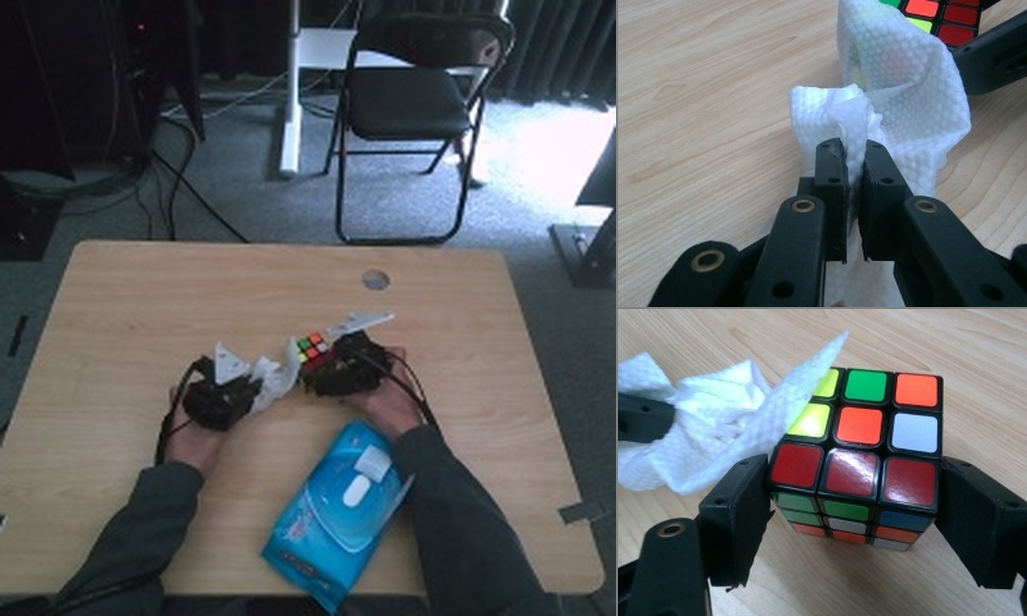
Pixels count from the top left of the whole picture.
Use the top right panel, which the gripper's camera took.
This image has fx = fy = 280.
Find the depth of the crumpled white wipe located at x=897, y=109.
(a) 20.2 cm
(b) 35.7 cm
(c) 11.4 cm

(c)

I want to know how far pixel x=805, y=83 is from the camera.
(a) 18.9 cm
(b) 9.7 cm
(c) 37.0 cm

(a)

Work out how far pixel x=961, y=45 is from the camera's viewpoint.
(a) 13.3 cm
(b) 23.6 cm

(a)

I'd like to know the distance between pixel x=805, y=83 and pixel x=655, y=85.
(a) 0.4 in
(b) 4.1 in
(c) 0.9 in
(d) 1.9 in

(b)

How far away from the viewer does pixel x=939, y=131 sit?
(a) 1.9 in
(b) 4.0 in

(b)

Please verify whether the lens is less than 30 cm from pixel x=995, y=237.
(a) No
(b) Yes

(b)

